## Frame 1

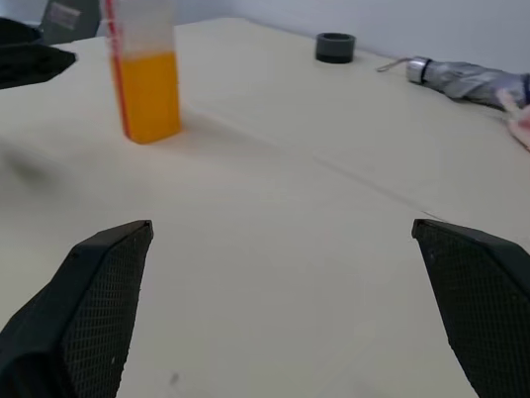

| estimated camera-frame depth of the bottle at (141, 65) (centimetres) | 34.8 |
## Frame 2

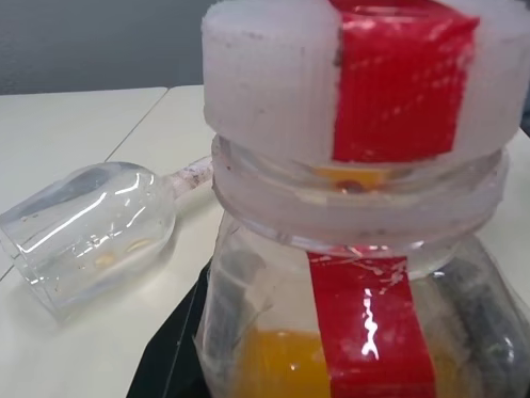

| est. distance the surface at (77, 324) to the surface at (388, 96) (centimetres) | 22.9 |
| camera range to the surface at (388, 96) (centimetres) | 6.2 |
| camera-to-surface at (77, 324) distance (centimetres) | 23.6 |
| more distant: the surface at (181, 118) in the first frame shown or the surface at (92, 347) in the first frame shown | surface at (181, 118) in the first frame shown |
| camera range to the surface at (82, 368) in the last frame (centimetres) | 21.1 |
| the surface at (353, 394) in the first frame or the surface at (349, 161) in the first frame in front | surface at (353, 394) in the first frame |
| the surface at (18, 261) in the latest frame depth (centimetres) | 21.9 |
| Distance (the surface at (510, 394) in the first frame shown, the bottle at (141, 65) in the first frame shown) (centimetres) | 35.5 |
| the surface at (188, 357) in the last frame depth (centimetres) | 6.4 |
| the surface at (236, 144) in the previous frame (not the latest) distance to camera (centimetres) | 40.0 |
